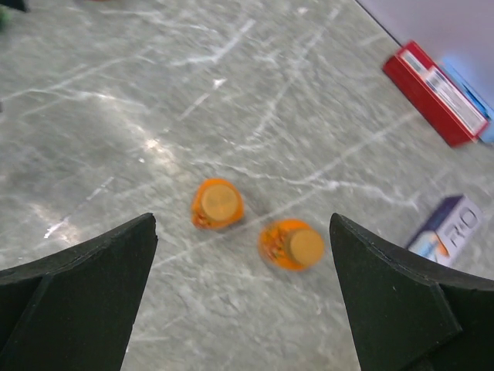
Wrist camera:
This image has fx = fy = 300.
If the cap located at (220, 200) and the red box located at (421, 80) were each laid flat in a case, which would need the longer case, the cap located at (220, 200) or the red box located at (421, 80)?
the red box
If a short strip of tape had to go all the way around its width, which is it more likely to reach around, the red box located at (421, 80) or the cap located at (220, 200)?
the cap
